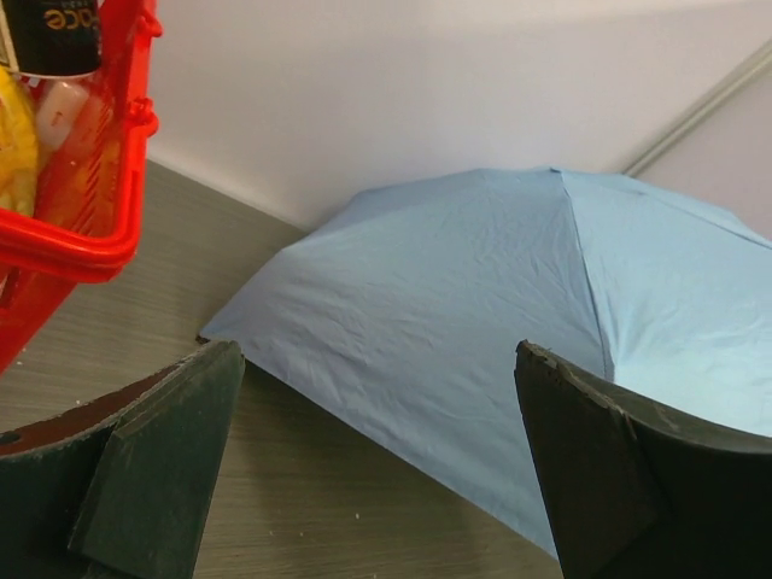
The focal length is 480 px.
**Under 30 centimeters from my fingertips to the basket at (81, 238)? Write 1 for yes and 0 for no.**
1

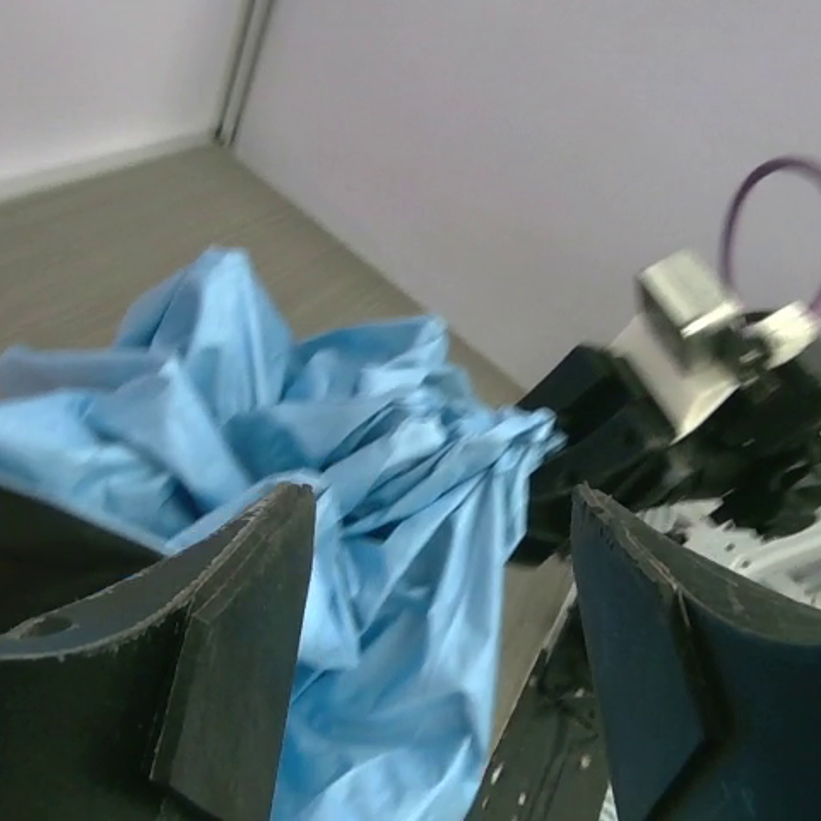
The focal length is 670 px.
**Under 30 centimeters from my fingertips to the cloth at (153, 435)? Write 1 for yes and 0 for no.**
1

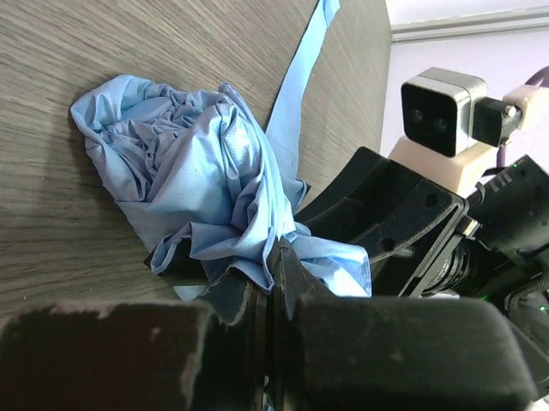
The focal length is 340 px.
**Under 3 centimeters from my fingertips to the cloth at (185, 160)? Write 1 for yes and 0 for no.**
0

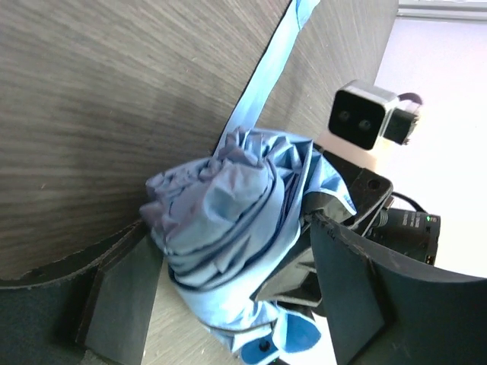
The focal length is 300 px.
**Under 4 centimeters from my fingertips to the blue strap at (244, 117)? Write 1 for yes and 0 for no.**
0

